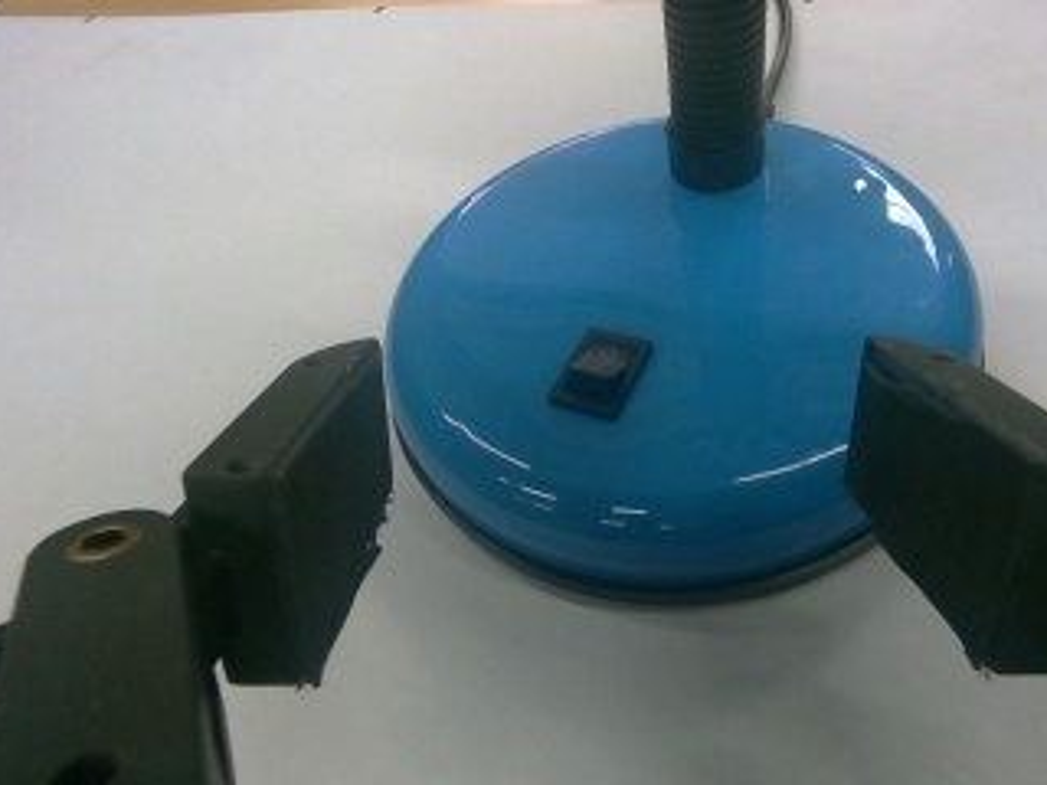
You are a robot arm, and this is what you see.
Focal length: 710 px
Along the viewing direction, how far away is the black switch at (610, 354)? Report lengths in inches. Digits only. 5.9
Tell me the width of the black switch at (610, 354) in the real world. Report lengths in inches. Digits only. 0.5
